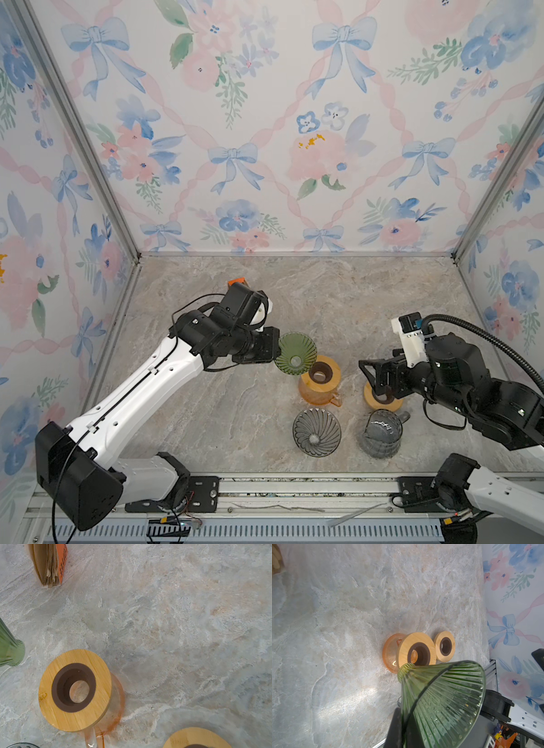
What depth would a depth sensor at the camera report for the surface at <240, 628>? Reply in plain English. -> Looks like 385 mm.
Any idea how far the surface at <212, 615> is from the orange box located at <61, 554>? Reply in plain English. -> I get 340 mm.
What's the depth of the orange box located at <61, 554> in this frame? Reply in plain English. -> 459 mm from the camera.
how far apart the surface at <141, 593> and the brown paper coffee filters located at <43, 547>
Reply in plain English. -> They're about 226 mm apart.
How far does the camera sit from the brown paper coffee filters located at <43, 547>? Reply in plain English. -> Around 420 mm.
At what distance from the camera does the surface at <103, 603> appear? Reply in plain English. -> Somewhere near 436 mm.
